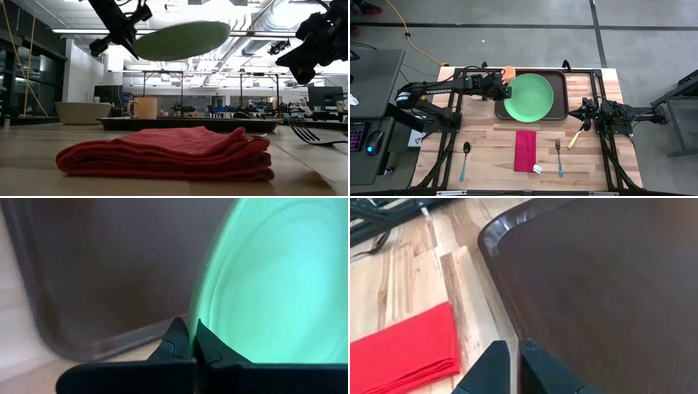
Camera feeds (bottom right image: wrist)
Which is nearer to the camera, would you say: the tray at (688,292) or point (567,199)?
The tray at (688,292)
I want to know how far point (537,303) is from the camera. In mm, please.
371 millimeters
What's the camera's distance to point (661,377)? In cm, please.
26.6 centimeters
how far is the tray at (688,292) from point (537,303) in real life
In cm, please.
13.5 centimeters
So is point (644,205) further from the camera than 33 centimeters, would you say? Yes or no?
Yes
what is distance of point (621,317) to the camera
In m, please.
0.321 meters
